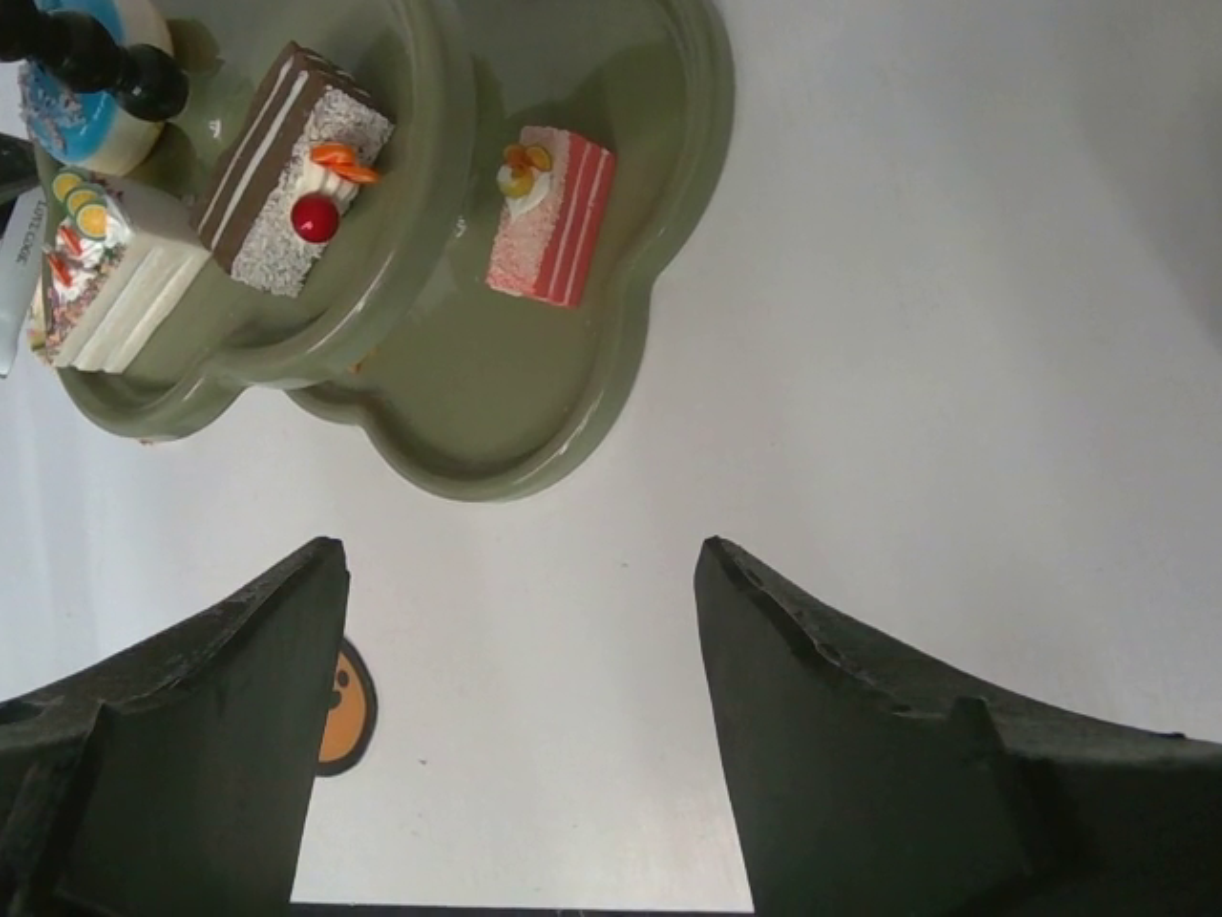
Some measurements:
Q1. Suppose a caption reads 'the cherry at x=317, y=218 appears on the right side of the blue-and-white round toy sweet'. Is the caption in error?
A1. no

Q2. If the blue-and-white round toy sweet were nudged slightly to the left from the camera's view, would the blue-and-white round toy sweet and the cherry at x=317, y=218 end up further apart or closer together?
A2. further apart

